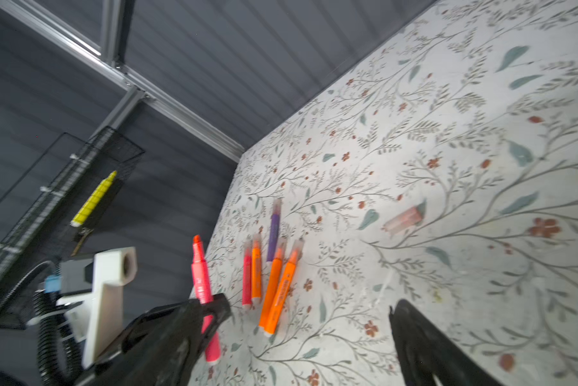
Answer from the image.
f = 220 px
### In order to align with the pink-red pen at (200, 266), should the arm translate left or right?
left

### Along the approach direction, how far must the gripper still advance to reach the pink-red pen at (200, 266)?
approximately 10.1 cm

